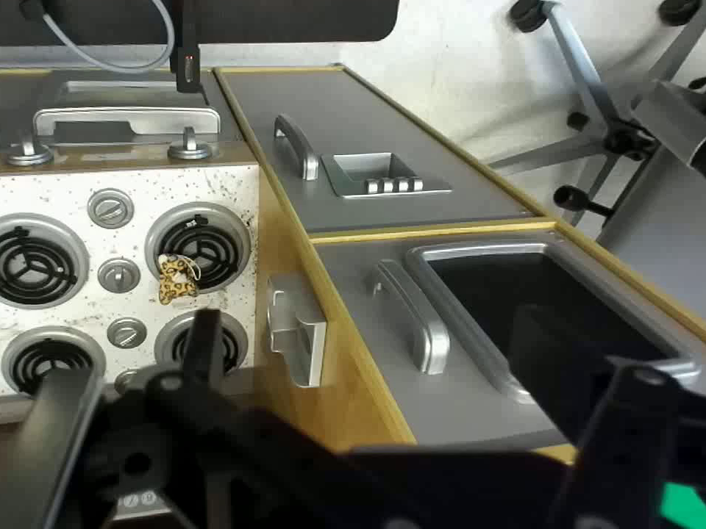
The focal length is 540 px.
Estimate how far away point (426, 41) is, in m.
1.15
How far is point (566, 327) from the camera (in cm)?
14.0
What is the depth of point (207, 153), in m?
0.65
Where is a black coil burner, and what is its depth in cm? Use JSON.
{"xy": [28, 269], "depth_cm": 64.9}
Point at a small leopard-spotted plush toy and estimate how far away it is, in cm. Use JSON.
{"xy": [178, 267], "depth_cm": 68.2}
